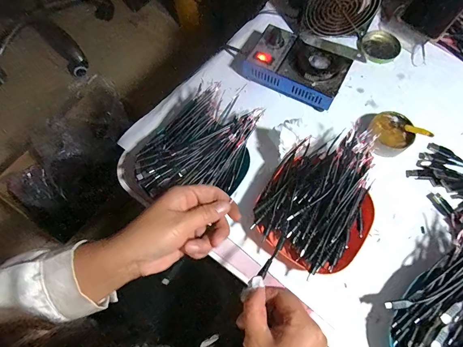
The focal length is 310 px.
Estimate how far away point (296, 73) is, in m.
0.457
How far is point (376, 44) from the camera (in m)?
0.534
